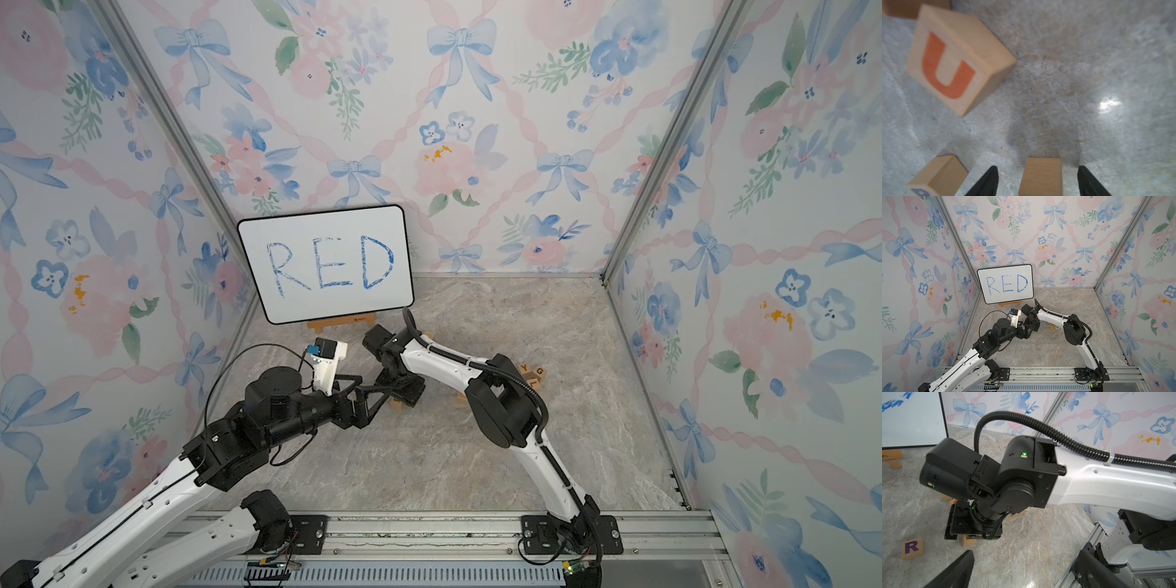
how far to the light-wood letter block seen at (x=1041, y=178) from the fingertips
0.3 inches

